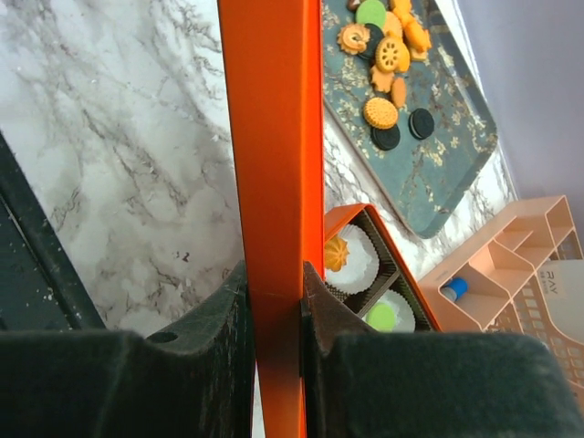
measured depth of the spot at pixel column 427, row 107 (cm): 56.8
farther of the spot at pixel column 176, row 17 and the spot at pixel column 250, row 303: spot at pixel column 176, row 17
camera-to-spot at pixel column 451, row 121 distance (cm): 59.8
